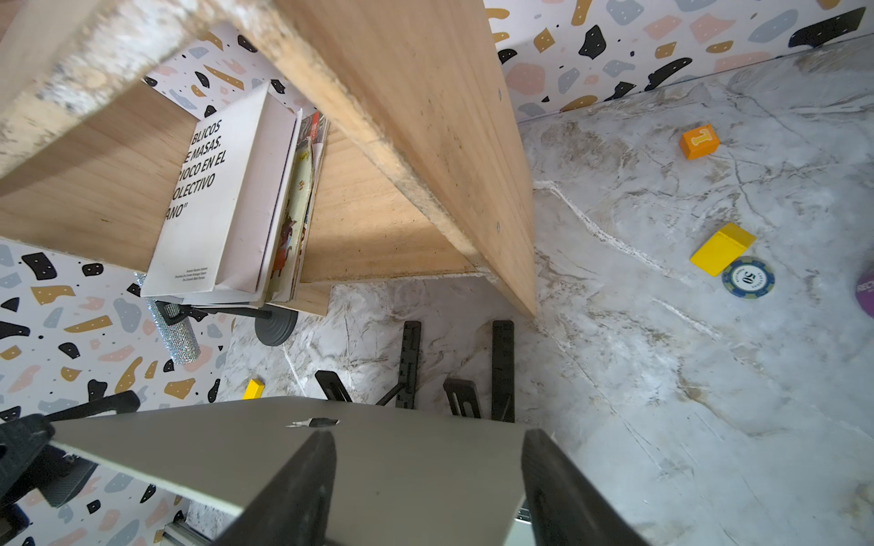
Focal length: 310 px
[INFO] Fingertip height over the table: 0.342 meters.
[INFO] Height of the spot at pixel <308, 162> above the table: 0.224 meters.
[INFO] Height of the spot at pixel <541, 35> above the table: 0.113 meters.
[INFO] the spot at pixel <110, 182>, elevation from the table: 0.336 meters.
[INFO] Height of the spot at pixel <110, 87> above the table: 0.416 meters.
